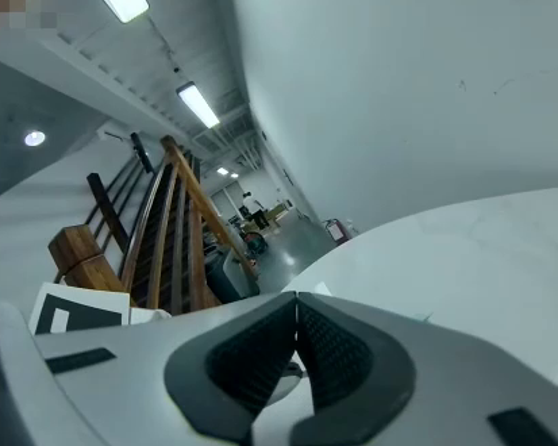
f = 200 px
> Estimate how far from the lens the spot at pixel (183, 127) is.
287.8 cm.
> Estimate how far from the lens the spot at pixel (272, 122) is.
202.3 cm.
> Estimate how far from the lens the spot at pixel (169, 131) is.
245.5 cm.
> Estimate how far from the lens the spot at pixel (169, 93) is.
198.3 cm.
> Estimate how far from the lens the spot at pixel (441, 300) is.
20.8 cm.
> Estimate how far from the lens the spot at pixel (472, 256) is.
21.8 cm.
